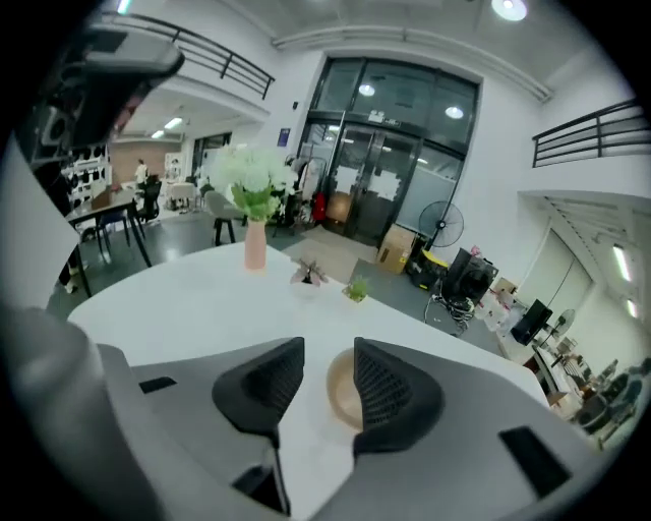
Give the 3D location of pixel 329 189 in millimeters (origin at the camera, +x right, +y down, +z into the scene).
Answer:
(-19, -1854, 3578)

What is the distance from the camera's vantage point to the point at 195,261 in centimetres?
34.4

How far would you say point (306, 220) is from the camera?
3.462 meters

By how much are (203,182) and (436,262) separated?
7516 millimetres

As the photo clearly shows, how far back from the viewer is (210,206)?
1.086 metres

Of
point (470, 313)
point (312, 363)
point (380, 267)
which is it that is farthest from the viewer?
point (380, 267)

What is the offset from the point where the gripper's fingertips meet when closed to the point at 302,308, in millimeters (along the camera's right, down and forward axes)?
(-52, 41, 218)

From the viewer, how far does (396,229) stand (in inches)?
116.38

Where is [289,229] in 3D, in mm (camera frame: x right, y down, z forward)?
(-876, -773, 3245)

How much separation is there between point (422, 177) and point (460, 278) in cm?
216.9

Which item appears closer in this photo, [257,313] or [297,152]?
[257,313]

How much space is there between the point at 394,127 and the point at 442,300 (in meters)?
3.555

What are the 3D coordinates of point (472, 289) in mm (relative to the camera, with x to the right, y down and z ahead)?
(2453, 419, 2085)

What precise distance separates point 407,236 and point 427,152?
191.4cm

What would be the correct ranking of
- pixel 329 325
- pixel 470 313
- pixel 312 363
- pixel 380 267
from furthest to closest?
pixel 380 267 → pixel 470 313 → pixel 329 325 → pixel 312 363

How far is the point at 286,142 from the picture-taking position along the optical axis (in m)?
3.179

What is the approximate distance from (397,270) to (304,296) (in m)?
2.641

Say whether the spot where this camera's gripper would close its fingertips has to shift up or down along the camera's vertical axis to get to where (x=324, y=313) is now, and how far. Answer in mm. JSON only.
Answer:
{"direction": "down", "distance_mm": 53}

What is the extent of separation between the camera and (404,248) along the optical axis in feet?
8.351

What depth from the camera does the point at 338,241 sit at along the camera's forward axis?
3383 millimetres

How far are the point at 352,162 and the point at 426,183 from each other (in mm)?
1703

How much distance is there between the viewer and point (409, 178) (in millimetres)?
2809

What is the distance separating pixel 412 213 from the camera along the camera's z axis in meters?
3.070

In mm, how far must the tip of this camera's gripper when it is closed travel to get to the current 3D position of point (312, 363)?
164

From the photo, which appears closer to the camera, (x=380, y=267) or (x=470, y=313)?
(x=470, y=313)

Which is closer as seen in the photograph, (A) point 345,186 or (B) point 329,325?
(B) point 329,325

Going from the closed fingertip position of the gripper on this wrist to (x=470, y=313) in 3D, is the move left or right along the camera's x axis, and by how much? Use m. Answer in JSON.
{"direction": "right", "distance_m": 2.174}
